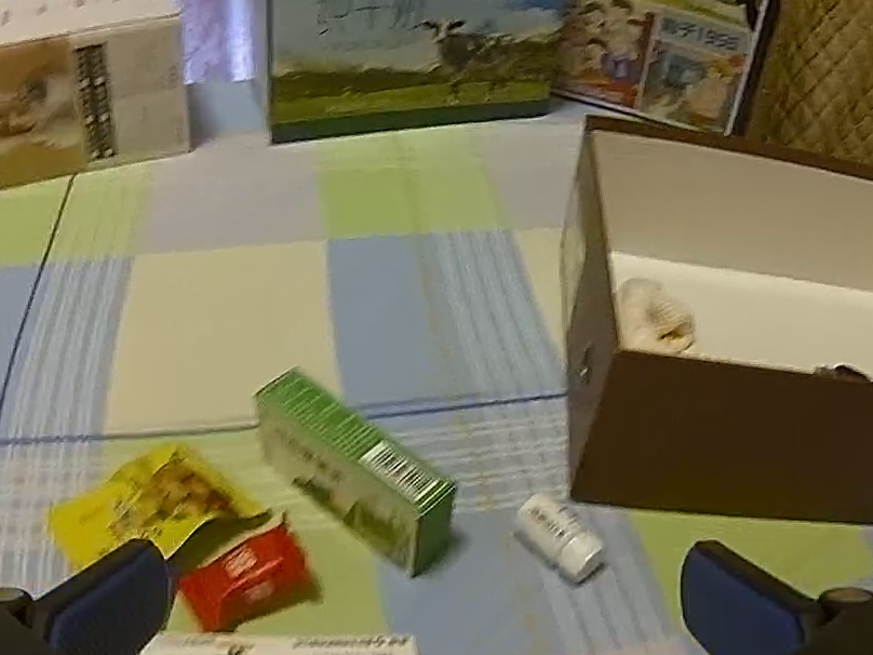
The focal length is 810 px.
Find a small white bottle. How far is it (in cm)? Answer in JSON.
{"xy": [559, 536], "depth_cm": 40.0}
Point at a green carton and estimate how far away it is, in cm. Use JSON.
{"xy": [357, 466], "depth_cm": 38.5}
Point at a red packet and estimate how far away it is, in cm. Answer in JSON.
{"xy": [243, 579], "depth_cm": 36.4}
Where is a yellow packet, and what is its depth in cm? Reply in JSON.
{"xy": [151, 504], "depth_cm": 39.8}
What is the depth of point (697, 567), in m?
0.129
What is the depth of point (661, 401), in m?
0.383
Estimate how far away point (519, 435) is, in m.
0.480
